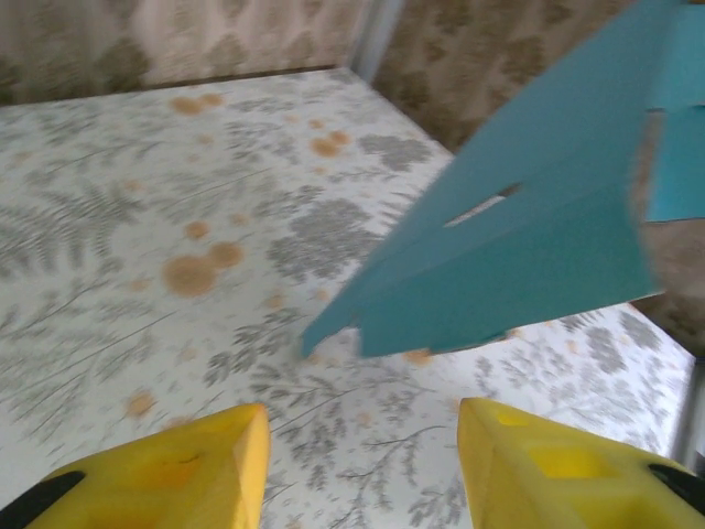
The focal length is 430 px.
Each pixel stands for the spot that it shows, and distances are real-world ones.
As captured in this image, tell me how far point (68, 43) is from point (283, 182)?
26.2cm

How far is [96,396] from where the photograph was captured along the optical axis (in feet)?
0.96

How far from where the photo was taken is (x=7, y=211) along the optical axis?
0.36 m

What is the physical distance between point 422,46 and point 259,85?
291mm

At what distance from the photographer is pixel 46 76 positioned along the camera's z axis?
0.45 meters

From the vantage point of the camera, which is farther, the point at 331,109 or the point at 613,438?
the point at 331,109

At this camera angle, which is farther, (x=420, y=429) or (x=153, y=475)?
(x=420, y=429)

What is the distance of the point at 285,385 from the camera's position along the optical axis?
1.139 ft

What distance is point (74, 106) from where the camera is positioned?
46.6cm

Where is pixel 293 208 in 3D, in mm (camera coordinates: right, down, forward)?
(-71, -63, 484)

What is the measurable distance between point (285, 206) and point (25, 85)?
0.970 ft

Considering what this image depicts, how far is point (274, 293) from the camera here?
0.40 meters

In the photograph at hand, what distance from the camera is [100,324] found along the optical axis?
0.33m

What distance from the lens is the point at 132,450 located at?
7.1 cm

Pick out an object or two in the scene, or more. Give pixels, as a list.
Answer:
- teal box [529,231]

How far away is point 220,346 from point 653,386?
0.50 metres

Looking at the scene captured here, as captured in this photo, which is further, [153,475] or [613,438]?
[613,438]

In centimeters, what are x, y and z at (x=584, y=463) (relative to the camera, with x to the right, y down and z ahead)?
(3.7, 3.2, 7.0)
